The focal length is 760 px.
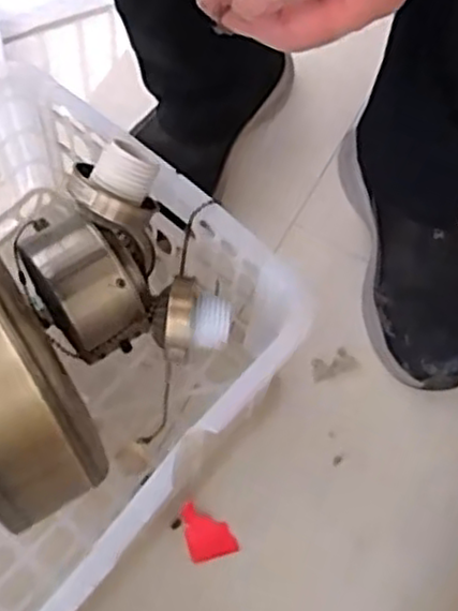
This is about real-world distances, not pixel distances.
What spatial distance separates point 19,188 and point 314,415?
327 millimetres

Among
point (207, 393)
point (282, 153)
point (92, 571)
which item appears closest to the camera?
point (92, 571)

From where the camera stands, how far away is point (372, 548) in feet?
2.073

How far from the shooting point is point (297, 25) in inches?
13.14

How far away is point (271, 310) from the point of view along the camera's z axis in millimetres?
547

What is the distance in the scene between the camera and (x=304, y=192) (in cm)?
75.2

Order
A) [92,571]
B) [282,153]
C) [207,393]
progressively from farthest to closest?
[282,153]
[207,393]
[92,571]

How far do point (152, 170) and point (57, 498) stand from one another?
217 mm

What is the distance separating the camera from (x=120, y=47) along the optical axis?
172.4 cm

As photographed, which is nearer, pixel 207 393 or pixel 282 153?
pixel 207 393

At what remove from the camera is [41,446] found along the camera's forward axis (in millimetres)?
443

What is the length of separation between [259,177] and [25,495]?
0.430 metres

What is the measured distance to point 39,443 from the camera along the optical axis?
443mm

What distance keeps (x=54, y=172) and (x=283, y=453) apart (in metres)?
0.310

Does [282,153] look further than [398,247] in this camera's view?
Yes

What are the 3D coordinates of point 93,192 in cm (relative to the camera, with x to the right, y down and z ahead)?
(-8.7, -7.3, 47.8)

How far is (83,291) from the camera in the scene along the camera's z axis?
0.495m

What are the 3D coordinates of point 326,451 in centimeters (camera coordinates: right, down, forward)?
(8.1, 12.3, 65.7)

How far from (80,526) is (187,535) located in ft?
0.289

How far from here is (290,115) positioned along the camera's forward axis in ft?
2.593

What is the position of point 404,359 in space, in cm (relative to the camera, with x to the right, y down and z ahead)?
(15.0, 4.5, 66.6)

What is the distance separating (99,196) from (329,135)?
36.1cm
